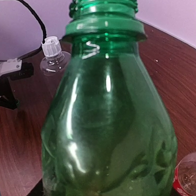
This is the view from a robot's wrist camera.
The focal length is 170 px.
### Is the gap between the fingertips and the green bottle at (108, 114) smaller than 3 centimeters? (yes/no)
No

